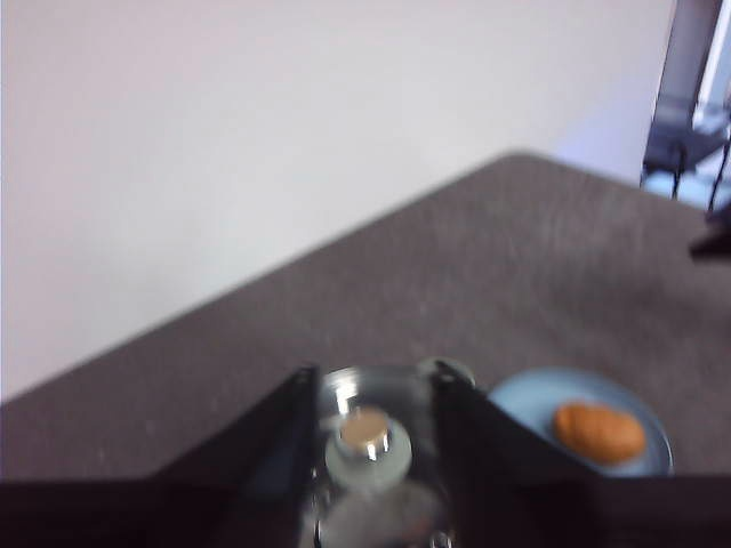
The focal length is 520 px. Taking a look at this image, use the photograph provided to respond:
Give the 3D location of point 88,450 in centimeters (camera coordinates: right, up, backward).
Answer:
(-36.1, -22.3, -65.9)

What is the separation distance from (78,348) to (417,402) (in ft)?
1.797

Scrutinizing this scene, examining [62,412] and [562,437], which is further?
[62,412]

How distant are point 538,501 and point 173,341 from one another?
0.809m

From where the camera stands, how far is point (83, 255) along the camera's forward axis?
2.359 feet

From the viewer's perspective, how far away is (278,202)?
0.879 metres

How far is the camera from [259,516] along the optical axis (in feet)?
0.283

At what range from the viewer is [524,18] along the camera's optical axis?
1.061 meters

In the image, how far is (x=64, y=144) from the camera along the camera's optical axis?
642mm

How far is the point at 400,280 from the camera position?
2.833ft

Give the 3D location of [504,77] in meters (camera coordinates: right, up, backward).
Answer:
(0.275, 0.418, -1.100)

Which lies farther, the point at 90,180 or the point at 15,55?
the point at 90,180

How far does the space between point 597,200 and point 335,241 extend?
20.08 inches

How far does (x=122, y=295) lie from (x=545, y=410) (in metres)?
0.617

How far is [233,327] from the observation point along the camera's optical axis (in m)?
0.813

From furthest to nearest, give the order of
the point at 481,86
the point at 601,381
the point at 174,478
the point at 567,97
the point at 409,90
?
the point at 567,97
the point at 481,86
the point at 409,90
the point at 601,381
the point at 174,478

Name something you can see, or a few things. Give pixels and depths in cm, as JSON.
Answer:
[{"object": "lid knob", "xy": [366, 438], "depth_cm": 39.7}]

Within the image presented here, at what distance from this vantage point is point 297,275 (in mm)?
902
